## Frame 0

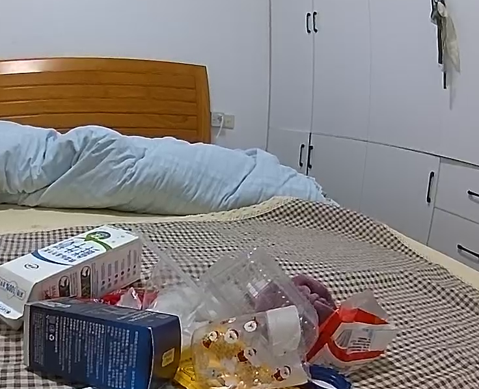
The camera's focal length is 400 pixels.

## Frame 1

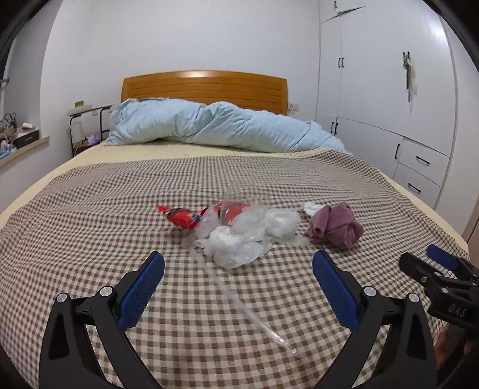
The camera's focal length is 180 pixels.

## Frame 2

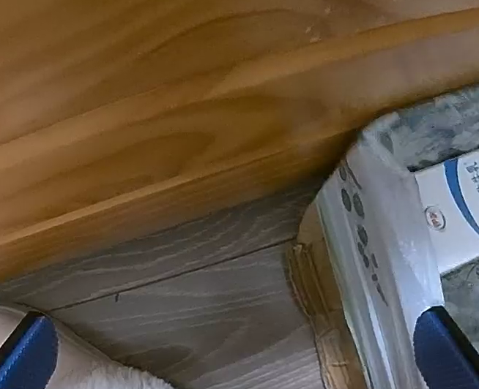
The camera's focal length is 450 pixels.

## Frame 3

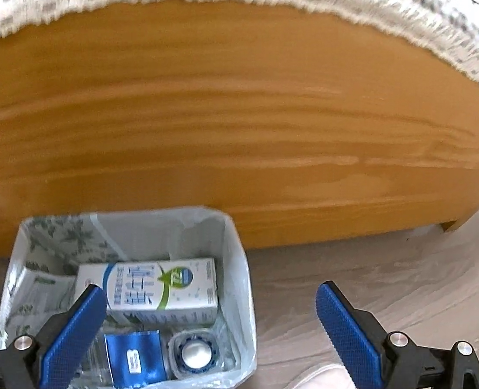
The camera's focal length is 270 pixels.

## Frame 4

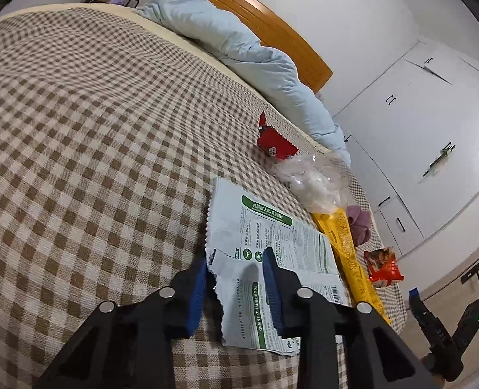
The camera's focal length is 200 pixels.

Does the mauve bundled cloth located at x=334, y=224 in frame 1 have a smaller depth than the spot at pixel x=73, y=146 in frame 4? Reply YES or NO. NO
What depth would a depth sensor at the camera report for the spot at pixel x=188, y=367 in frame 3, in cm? 26.5
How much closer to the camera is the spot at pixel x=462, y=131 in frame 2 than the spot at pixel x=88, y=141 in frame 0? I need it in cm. 76.6
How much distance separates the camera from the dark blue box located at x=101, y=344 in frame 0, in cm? 28.5
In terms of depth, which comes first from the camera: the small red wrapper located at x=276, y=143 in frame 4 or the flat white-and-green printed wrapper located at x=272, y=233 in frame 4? flat white-and-green printed wrapper
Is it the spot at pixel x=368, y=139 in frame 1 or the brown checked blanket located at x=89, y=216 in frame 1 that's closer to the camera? brown checked blanket located at x=89, y=216 in frame 1
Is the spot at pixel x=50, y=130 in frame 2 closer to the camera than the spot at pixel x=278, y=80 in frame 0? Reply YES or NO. YES
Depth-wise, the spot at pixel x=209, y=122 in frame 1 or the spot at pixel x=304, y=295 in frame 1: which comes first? spot at pixel x=304, y=295 in frame 1
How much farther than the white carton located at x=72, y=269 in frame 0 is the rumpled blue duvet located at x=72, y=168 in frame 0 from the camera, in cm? 56.6
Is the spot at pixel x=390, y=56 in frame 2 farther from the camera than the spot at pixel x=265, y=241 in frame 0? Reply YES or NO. NO
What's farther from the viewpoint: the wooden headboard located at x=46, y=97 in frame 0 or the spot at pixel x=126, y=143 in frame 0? wooden headboard located at x=46, y=97 in frame 0
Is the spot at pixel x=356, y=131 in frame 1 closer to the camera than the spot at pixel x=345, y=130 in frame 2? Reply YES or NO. NO
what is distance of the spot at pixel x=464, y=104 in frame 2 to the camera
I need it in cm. 20.4
